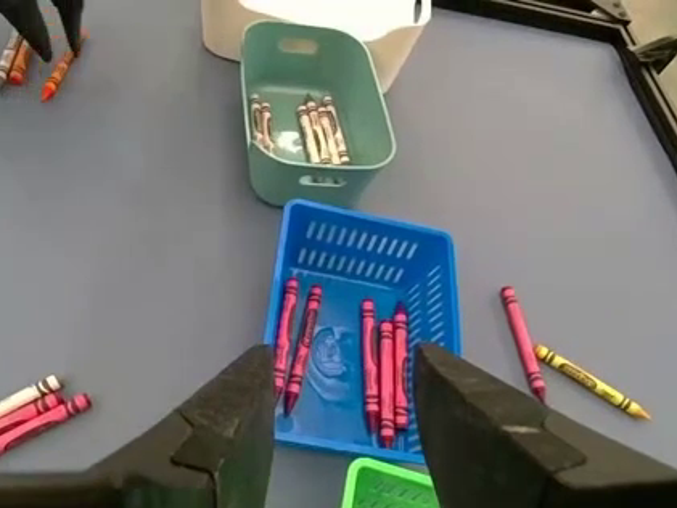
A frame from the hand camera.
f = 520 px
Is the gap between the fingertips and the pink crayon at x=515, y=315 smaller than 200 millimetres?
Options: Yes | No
No
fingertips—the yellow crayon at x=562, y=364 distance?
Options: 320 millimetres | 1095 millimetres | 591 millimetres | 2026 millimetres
320 millimetres
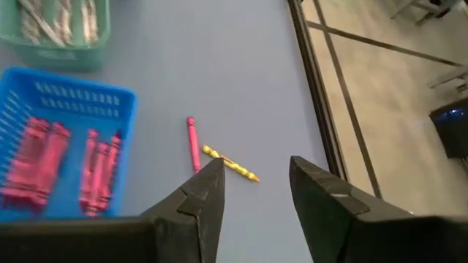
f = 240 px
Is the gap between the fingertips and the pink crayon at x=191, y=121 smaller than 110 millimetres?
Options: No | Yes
No
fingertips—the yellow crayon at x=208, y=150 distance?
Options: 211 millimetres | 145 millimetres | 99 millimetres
211 millimetres
